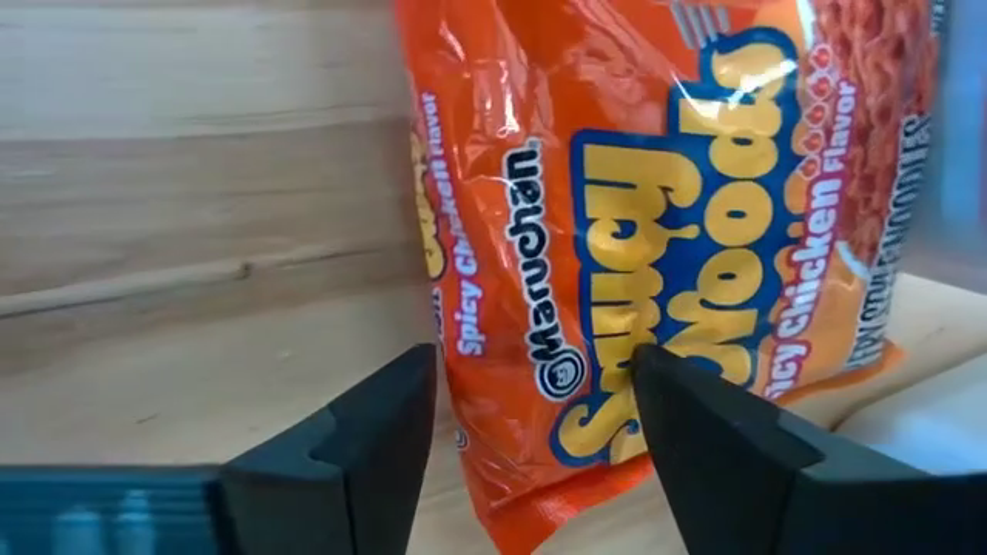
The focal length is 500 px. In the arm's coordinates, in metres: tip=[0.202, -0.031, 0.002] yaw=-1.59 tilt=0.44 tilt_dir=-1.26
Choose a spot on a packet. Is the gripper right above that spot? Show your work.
Packet: at (670, 154)
Going straight down, the gripper lands at: (542, 368)
Error right in the image ~ 0.015 m
Error up in the image ~ 0.045 m
Image right, in the arm's axes = (cos(yaw), sin(yaw)) = (cos(-1.59), sin(-1.59)) = (-0.019, -1.000)
Image up, in the arm's axes = (-sin(yaw), cos(yaw)) = (1.000, -0.019)
Move = error right * image right + error up * image up = 0.015 * (-0.019, -1.000) + 0.045 * (1.000, -0.019) = (0.045, -0.016) m
New position = tip + move = (0.202, -0.031) + (0.045, -0.016) = (0.247, -0.047) m
Distance to move = sqrt(0.045**2 + (-0.016)**2) = 0.048 m
Lined up (within 0.02 m)? 0.048 >= 0.02, so no
